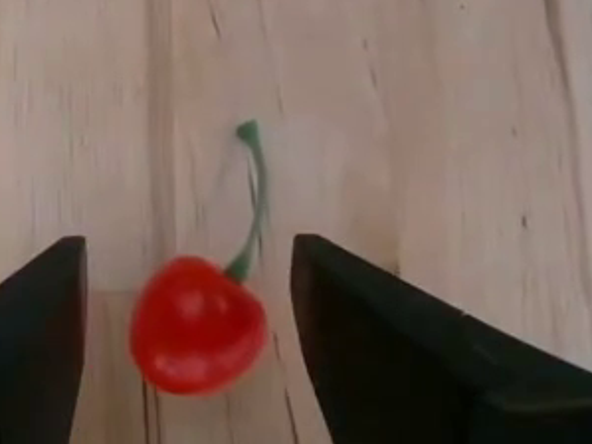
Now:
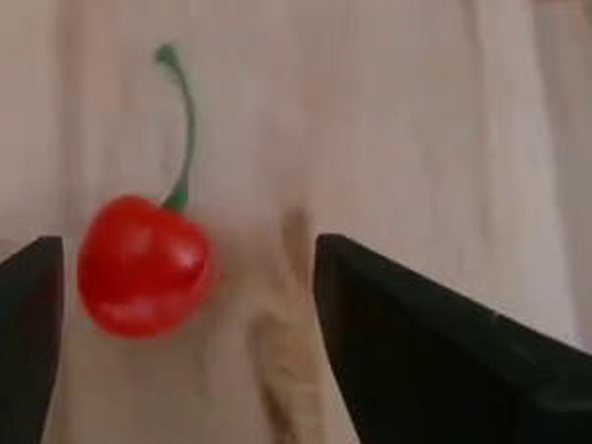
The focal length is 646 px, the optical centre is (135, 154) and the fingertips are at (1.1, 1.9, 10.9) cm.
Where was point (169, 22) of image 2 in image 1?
[253, 82]
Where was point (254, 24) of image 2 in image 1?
[338, 83]
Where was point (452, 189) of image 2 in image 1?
[547, 244]
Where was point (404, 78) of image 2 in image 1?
[493, 133]
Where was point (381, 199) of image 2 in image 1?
[470, 255]
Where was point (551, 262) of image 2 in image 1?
out of view
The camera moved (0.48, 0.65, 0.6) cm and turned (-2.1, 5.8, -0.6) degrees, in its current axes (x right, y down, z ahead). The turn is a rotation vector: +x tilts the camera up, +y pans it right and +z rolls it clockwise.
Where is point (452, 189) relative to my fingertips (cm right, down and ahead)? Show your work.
Same point in image 1: (547, 244)
Lens distortion: small
Without the rotation = (547, 244) rotated by (2.1, -5.8, 0.6) degrees = (458, 219)
Shift in y = 219 - 189 = 30 px
Pixels from centre = 219 - 154 = 65 px
Depth = (focal length * move down - pixels from centre * move ahead) / shift = (646 * 0.65 - 65 * 0.6) / 30 = (419.9 - 39) / 30 = 380.9 / 30 = 12.7 cm
Right of the camera = (x - centre x) * depth / focal length = (452 - 135) * 12.7 / 646 = 6.2 cm
Down from the camera = (y - centre y) * depth / focal length = (189 - 154) * 12.7 / 646 = 0.7 cm
Offset = (right, down, depth) - fingertips = (6.2, 0.7, 12.7) - (1.1, 1.9, 10.9) = (5.1, -1.2, 1.8) cm
Between the fingers? no
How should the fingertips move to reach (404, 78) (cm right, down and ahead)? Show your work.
Same point in image 1: (493, 133)
Lens distortion: small
Without the rotation = (493, 133) rotated by (2.1, -5.8, 0.6) degrees = (413, 114)
Shift in y = 114 - 78 = 36 px
Pixels from centre = 114 - 154 = -40 px
Depth = (focal length * move down - pixels from centre * move ahead) / shift = (646 * 0.65 - (-40) * 0.6) / 36 = (419.9 - (-24)) / 36 = 443.9 / 36 = 12.3 cm
Right of the camera = (x - centre x) * depth / focal length = (404 - 135) * 12.3 / 646 = 5.1 cm
Down from the camera = (y - centre y) * depth / focal length = (78 - 154) * 12.3 / 646 = -1.4 cm
Offset = (right, down, depth) - fingertips = (5.1, -1.4, 12.3) - (1.1, 1.9, 10.9) = (4.0, -3.3, 1.4) cm
Between the fingers? no
